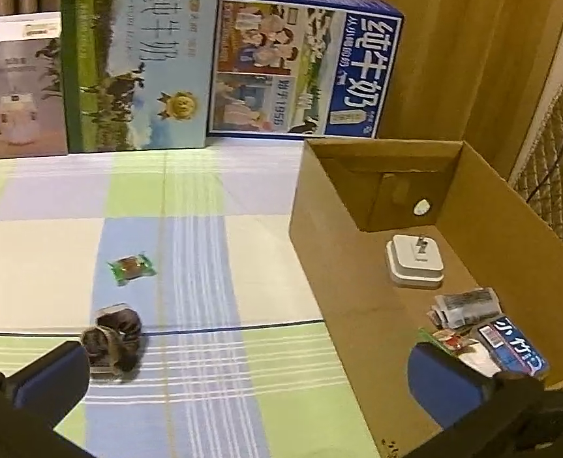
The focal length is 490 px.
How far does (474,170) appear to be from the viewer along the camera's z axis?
555 millimetres

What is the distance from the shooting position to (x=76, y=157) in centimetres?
65.5

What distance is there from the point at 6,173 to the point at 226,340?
0.41m

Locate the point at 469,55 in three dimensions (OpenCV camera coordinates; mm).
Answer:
(376, -341, 871)

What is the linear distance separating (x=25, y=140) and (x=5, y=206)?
0.12 meters

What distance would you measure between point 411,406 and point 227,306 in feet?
0.75

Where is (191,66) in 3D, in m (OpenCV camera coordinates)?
(-0.121, -0.221, 0.629)

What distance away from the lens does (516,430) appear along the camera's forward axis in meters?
0.08

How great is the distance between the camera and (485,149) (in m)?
1.05

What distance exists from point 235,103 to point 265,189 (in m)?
0.16

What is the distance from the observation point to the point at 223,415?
1.276 feet

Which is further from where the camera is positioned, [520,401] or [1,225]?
[1,225]

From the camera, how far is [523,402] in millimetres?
81

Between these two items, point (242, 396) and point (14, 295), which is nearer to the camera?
point (242, 396)

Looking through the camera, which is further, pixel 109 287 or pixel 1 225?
pixel 1 225

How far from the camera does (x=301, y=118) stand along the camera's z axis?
29.83 inches

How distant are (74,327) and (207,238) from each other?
0.19m

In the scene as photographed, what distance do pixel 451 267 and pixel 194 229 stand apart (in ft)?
1.05

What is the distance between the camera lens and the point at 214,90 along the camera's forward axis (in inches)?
27.66

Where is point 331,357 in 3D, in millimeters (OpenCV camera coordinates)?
(48, 123, 457)

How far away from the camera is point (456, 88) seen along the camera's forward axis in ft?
2.99

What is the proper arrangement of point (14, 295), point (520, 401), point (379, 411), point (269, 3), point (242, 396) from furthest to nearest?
1. point (269, 3)
2. point (14, 295)
3. point (242, 396)
4. point (379, 411)
5. point (520, 401)

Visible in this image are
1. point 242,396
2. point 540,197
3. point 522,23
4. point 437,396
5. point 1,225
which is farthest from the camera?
point 540,197
